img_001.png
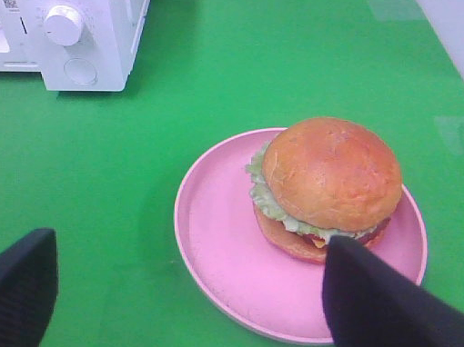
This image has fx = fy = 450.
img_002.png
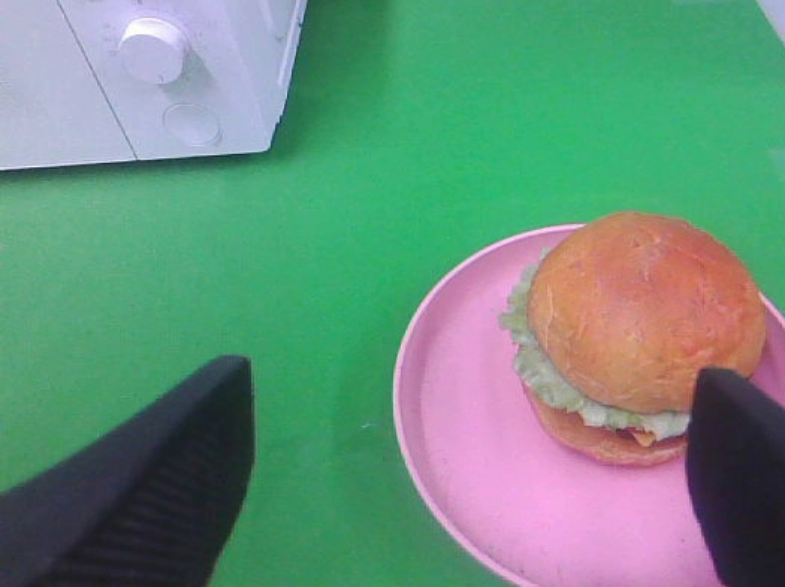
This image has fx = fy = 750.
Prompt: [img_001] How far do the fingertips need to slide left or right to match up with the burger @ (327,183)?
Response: Right by 3.4 inches

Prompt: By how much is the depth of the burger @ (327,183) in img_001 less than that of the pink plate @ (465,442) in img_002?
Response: 2.8 inches

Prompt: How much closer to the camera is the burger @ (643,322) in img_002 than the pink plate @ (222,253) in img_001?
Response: 2.8 inches

